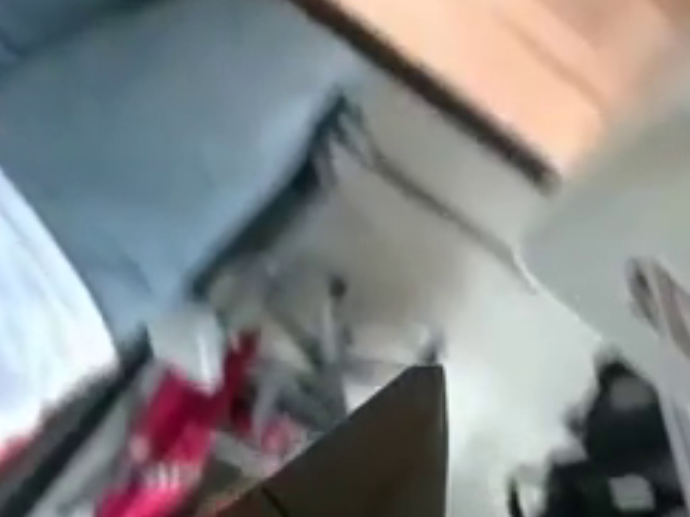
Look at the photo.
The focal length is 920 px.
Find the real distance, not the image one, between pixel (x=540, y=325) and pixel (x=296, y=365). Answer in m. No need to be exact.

About 1.0 metres

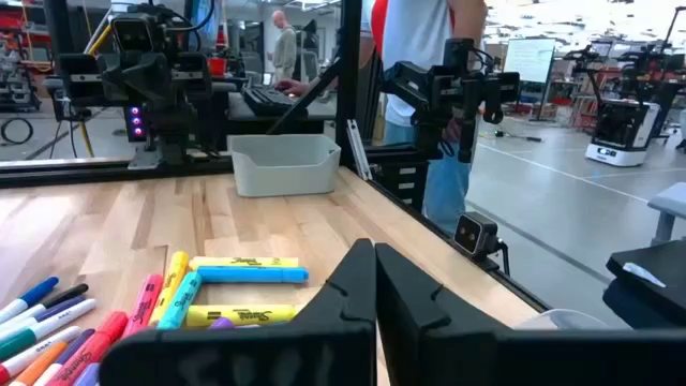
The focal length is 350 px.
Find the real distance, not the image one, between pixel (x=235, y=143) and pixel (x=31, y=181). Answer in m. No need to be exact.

About 0.3 metres

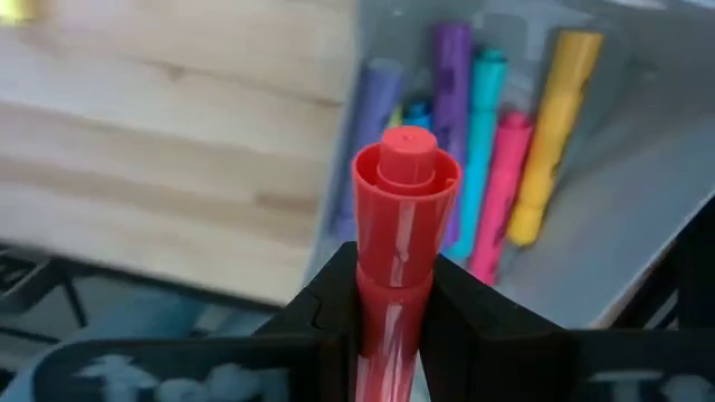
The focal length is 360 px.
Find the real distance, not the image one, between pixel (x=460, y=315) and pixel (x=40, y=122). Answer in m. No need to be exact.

About 0.3 metres

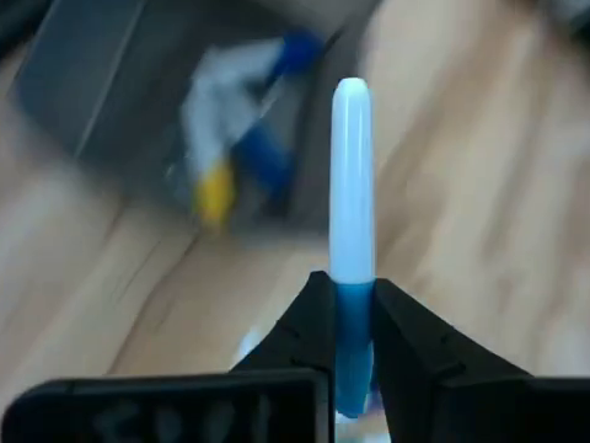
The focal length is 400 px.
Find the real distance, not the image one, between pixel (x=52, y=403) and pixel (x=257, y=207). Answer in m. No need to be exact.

About 0.2 metres

